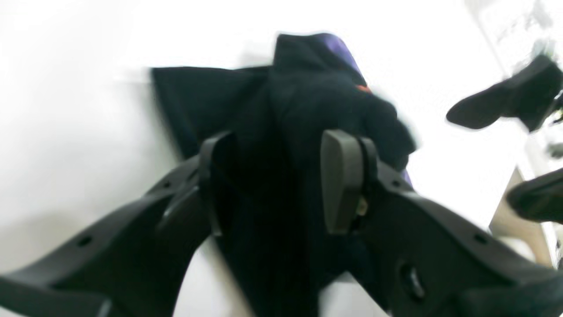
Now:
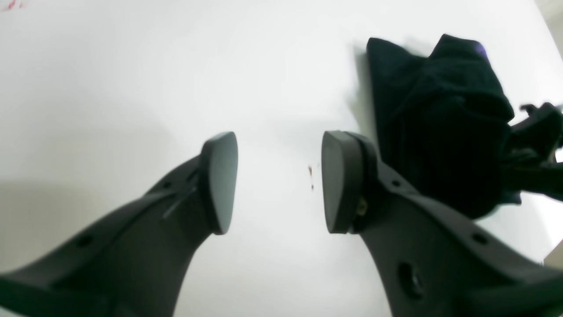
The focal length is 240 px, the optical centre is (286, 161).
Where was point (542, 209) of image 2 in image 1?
[450, 205]
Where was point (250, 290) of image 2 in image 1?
out of view
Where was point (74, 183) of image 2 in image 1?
out of view
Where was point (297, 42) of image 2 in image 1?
out of view
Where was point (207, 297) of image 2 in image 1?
out of view
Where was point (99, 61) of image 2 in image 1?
out of view
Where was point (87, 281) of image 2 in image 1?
on the gripper
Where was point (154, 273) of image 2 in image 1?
on the gripper
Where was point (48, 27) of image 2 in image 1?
out of view
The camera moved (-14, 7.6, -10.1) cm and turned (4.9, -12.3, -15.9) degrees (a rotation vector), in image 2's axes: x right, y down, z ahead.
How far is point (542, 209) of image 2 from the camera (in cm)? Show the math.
Match in image 1: (450, 205)
Lens distortion: too large to triangulate
Depth: about 35.7 cm
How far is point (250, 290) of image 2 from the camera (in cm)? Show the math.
Match in image 1: out of view, so can't triangulate
Depth: about 19.5 cm
